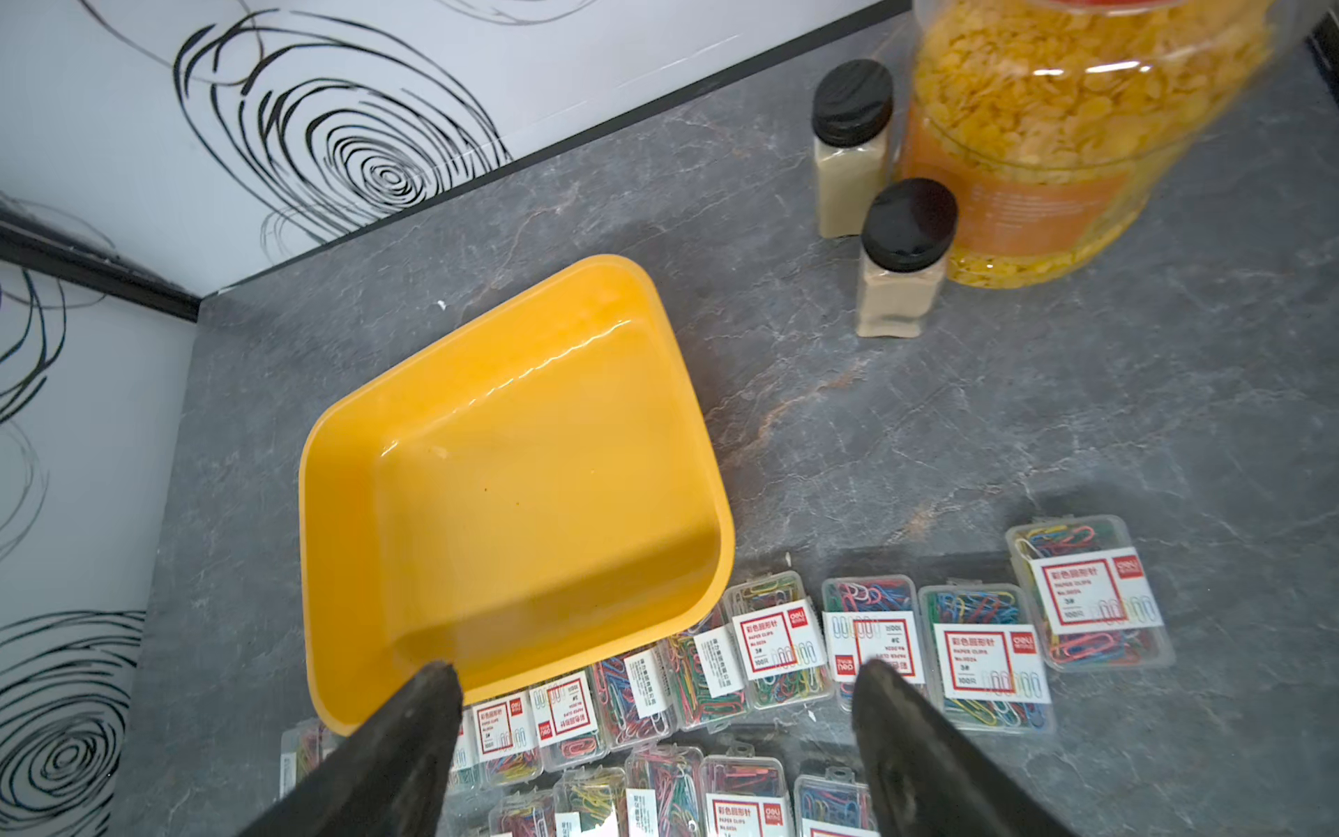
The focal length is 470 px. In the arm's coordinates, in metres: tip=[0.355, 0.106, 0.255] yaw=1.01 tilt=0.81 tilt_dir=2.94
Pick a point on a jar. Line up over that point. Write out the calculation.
Jar: at (853, 97)
Going straight down, the gripper lands at: (777, 602)
Gap right in the picture ≈ 0.066 m
Gap up in the picture ≈ 0.253 m
Picture right, in the arm's axes = (cos(yaw), sin(yaw)) = (cos(1.01), sin(1.01)) = (0.532, 0.847)
Picture up, in the arm's axes = (-sin(yaw), cos(yaw)) = (-0.847, 0.532)
Move = gap right × picture right + gap up × picture up = 0.066 × (0.532, 0.847) + 0.253 × (-0.847, 0.532) = (-0.179, 0.190) m
New position = tip + move = (0.355, 0.106) + (-0.179, 0.190) = (0.176, 0.296) m
Distance to move = √((-0.179)² + 0.190²) = 0.261 m
Lined up before moving (within 0.02 m)? 0.261 ≥ 0.02, so no
